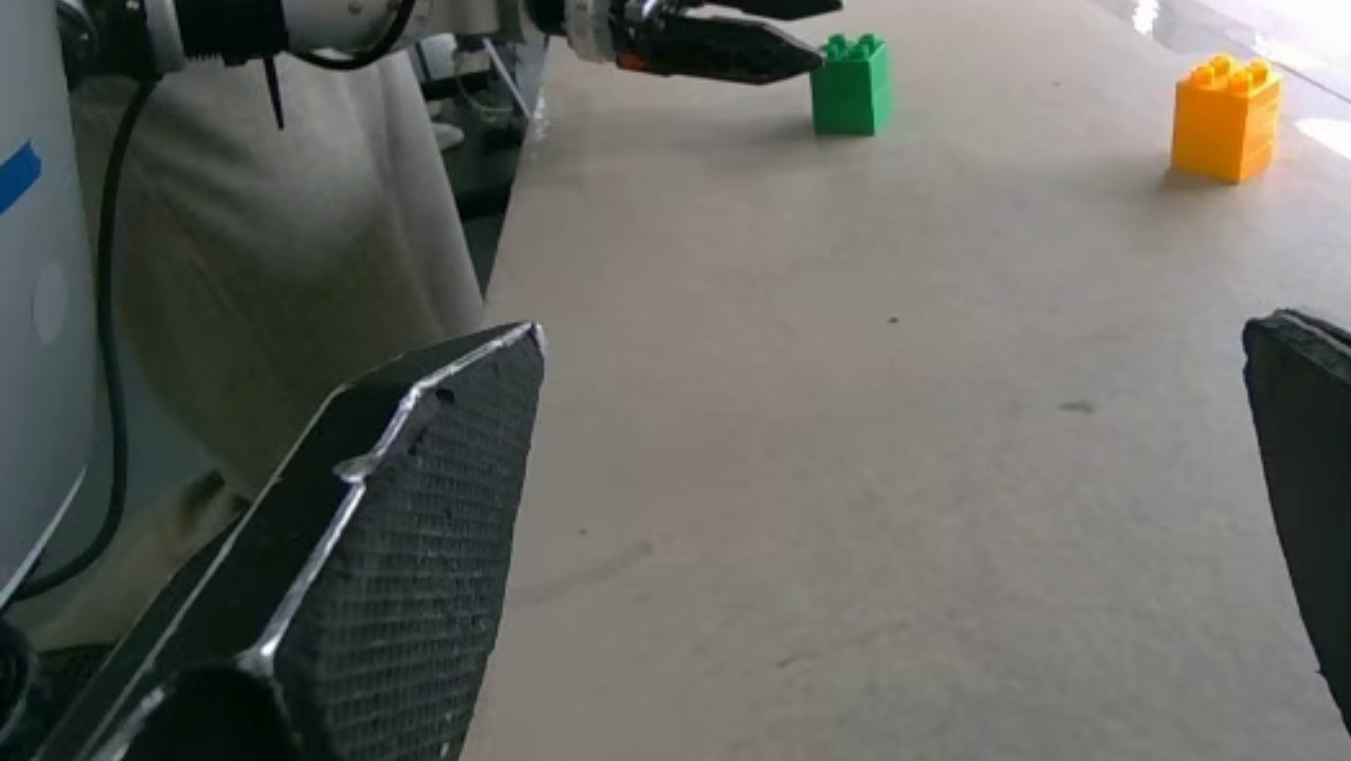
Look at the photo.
The green cube at (852, 83) less wide than 8cm? -> yes
closer one? the green cube at (852, 83) / the yellow cube at (1228, 101) -> the yellow cube
